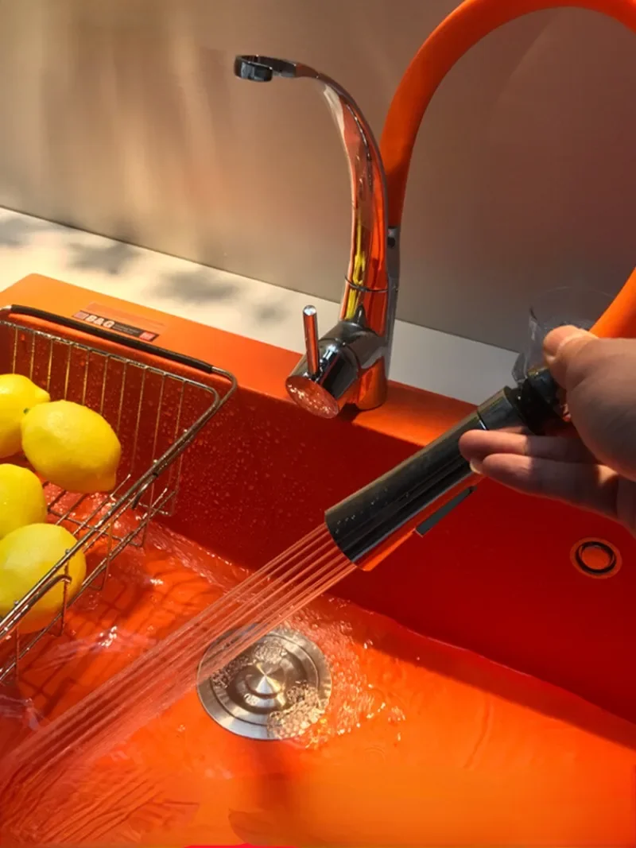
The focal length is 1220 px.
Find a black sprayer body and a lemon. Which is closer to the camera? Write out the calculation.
Black sprayer body: at (435, 471), depth ≈ 73.9 cm
Lemon: at (71, 447), depth ≈ 91.9 cm
Comparison: 73.9 < 91.9
Answer: black sprayer body
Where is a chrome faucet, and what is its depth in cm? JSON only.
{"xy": [366, 272], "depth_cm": 93.1}
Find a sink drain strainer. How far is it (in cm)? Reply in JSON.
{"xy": [269, 687], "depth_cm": 102.6}
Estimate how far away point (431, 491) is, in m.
0.743
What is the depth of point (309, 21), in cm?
103.3
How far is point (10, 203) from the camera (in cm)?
127.9
